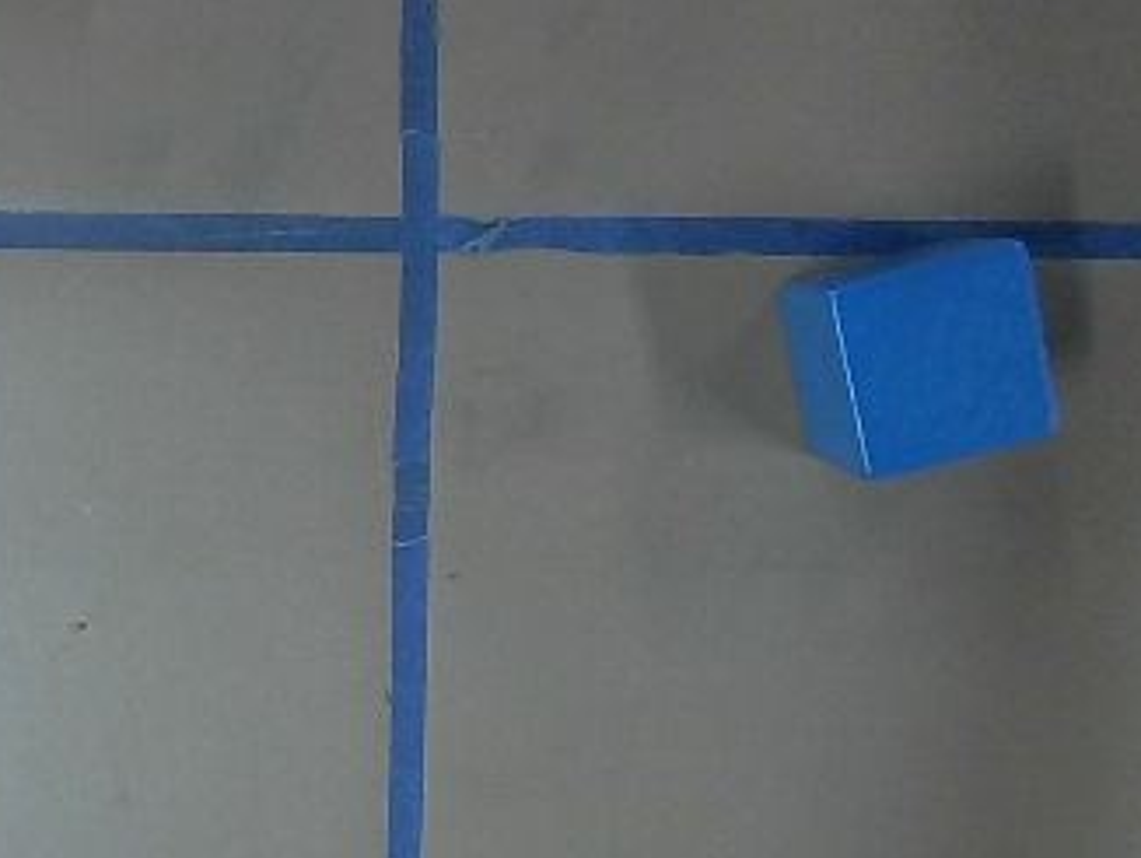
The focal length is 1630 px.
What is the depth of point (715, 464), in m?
0.455
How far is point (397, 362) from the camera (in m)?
0.449
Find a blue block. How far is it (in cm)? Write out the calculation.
Location: (922, 362)
Endpoints: (795, 387), (1041, 334)
Apparent size = sqrt((1041 - 795)^2 + (387 - 334)^2) = 252 px
True size ≈ 6.3 cm
Depth = focal length * true size / apparent size = 1630 * 6.3 / 252 = 40.8 cm
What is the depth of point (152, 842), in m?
0.478
